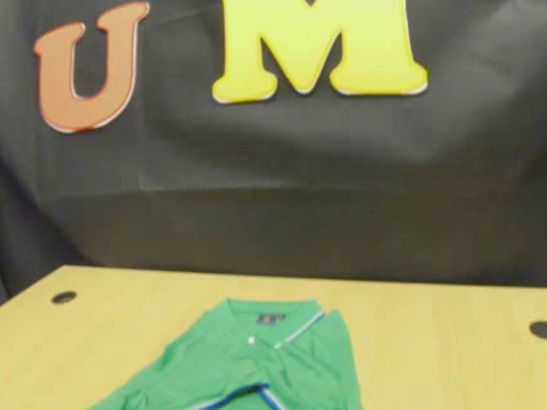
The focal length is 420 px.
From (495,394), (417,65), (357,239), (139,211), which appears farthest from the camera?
(139,211)

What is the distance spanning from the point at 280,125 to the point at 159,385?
49.5 cm

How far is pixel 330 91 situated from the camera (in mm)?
665

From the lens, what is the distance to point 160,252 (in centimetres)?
82.6

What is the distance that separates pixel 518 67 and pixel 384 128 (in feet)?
0.862

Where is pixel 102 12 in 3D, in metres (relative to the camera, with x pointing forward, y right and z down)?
(0.766, -0.381, -0.506)

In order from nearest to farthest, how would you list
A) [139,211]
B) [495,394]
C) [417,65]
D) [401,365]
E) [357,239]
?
[495,394], [401,365], [417,65], [357,239], [139,211]

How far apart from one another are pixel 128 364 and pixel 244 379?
0.598 feet

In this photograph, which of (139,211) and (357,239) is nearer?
(357,239)

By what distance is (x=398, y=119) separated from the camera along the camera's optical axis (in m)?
0.638

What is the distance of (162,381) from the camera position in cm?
43.2

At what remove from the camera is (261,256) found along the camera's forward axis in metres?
0.764

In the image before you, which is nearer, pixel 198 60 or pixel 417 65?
pixel 417 65

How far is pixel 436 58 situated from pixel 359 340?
51.7 centimetres

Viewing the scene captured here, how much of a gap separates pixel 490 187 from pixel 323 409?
481 millimetres

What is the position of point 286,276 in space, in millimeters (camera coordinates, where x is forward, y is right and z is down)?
(762, 25, 152)

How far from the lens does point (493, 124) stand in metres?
0.588

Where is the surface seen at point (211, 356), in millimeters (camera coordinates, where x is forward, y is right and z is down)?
(482, -82, 213)

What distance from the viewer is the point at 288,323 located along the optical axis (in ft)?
1.834

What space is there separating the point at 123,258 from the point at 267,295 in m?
0.373

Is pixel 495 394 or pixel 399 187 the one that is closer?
pixel 495 394

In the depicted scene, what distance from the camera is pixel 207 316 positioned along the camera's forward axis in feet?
1.936

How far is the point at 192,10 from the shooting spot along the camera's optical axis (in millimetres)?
713
